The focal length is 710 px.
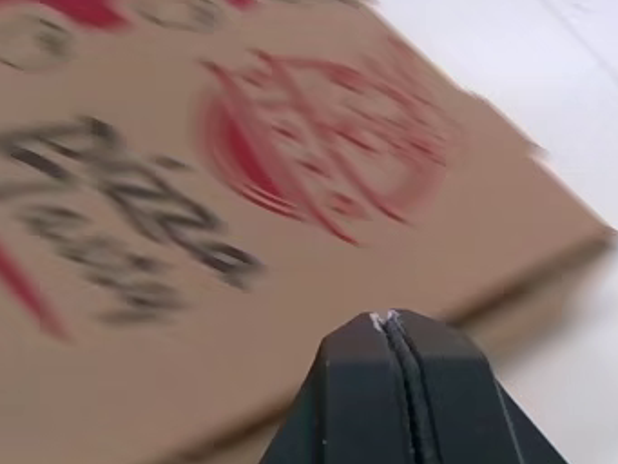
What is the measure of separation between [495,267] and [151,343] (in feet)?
0.270

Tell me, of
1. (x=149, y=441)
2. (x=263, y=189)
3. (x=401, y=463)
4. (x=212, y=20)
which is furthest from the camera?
(x=212, y=20)

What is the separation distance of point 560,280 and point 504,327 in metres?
0.019

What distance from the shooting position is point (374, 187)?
7.15 inches

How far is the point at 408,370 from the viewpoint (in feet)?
0.240

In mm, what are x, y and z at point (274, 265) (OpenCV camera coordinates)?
(-8, 8, 160)

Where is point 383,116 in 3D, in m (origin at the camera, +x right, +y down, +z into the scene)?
(0.021, -0.032, 0.202)

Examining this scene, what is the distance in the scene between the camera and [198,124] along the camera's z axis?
187 mm

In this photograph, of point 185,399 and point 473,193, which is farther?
point 473,193

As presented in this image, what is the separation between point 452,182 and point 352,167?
0.027 m

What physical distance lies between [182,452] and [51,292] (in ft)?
0.144

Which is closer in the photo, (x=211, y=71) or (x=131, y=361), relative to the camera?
(x=131, y=361)

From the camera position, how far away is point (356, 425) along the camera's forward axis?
66 mm

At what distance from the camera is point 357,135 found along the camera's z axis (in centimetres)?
19.4

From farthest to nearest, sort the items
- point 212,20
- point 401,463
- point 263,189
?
point 212,20, point 263,189, point 401,463

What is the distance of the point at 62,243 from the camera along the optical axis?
0.154 meters

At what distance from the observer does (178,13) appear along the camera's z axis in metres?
0.217

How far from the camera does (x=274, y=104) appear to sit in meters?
0.197

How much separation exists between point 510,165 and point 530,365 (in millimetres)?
59

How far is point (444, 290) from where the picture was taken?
16.3 cm

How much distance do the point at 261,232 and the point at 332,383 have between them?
0.317 feet

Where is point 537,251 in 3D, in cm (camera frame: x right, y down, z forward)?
(5.7, 0.5, 17.8)

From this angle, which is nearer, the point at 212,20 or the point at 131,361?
the point at 131,361
